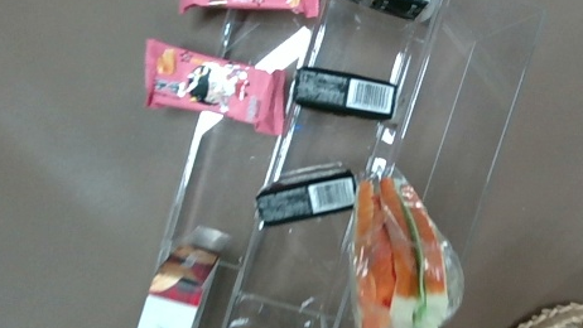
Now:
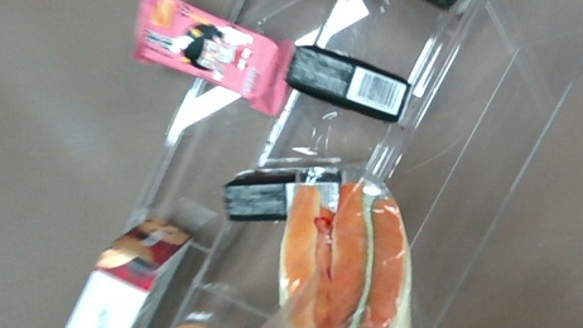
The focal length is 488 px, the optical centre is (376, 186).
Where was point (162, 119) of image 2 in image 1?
[172, 157]
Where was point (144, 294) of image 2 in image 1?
[194, 309]
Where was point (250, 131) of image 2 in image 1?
[255, 154]
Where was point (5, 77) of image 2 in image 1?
[23, 143]
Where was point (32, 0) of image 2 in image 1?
[38, 70]
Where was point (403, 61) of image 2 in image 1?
[381, 68]
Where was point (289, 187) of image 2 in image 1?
[311, 189]
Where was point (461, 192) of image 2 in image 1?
[448, 174]
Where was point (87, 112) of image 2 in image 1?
[104, 162]
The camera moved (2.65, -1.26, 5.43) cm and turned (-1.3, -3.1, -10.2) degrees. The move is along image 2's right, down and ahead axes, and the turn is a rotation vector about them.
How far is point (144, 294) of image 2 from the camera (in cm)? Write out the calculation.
Same point in image 1: (194, 309)
Lens distortion: small
With the camera's turn undone = (194, 309) rotated by (1.3, 3.1, 10.2) degrees = (207, 264)
Parallax in x = 207 − 144 = 63 px
Pixels from centre = 207 − 376 = -169 px
Depth = (focal length × move right − pixels from centre × move ahead) / parallax = (488 × 2.65 − (-169) × 5.43) / 63 = (1293.2 − (-917.67)) / 63 = 2210.87 / 63 = 35.1 cm
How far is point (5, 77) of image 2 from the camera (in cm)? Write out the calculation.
Same point in image 1: (23, 143)
Lens distortion: small
With the camera's turn undone = (23, 143) rotated by (1.3, 3.1, 10.2) degrees = (74, 76)
Parallax in x = 74 − 5 = 69 px
Pixels from centre = 74 − 376 = -302 px
Depth = (focal length × move right − pixels from centre × move ahead) / parallax = (488 × 2.65 − (-302) × 5.43) / 69 = (1293.2 − (-1639.86)) / 69 = 2933.06 / 69 = 42.5 cm
